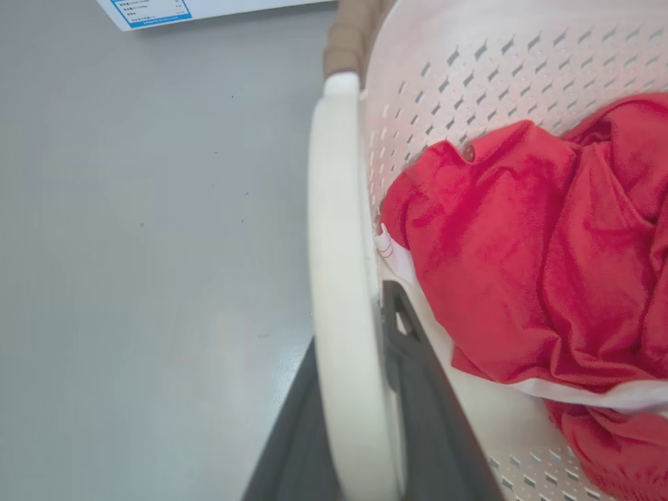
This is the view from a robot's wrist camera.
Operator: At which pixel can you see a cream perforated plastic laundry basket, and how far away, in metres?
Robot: (488,62), 0.143 m
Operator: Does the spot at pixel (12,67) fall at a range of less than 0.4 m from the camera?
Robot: yes
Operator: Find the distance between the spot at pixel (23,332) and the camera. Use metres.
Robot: 0.238 m
